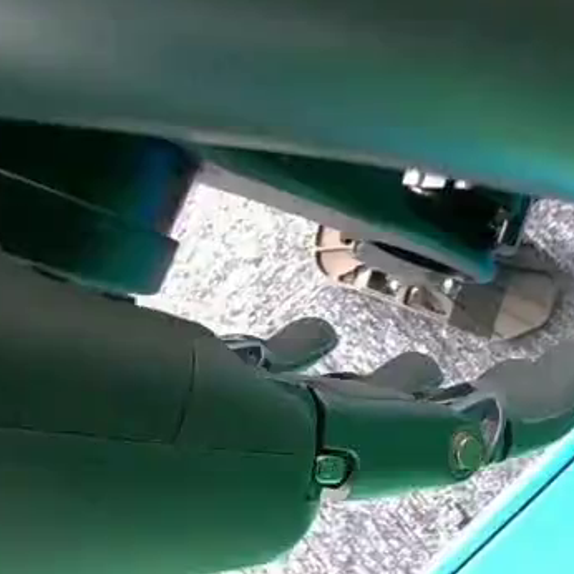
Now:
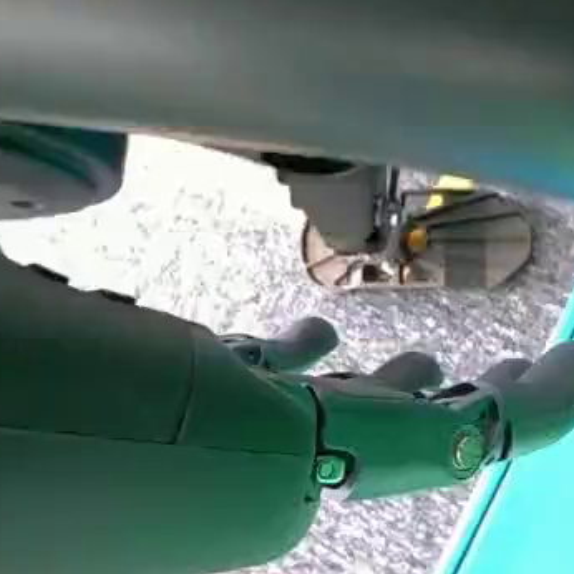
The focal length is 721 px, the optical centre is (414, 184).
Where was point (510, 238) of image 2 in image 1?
[531, 296]
